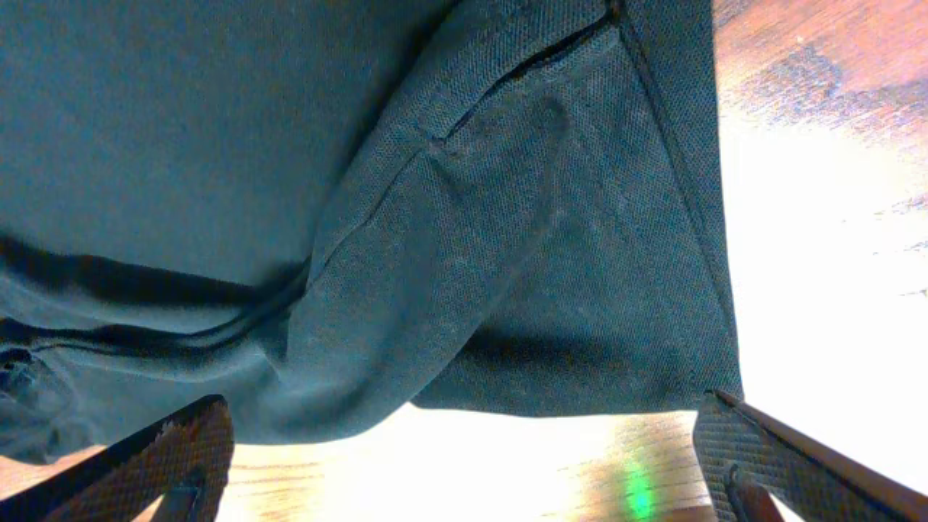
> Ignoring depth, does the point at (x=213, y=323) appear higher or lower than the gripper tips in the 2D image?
The point at (x=213, y=323) is higher in the 2D image.
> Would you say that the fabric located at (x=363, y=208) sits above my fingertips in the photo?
Yes.
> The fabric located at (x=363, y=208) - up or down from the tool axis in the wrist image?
Move the hand up.
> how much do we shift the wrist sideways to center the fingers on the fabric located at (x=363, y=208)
It's 1.2 inches to the left.
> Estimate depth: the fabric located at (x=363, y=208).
Its depth is about 5.7 inches.
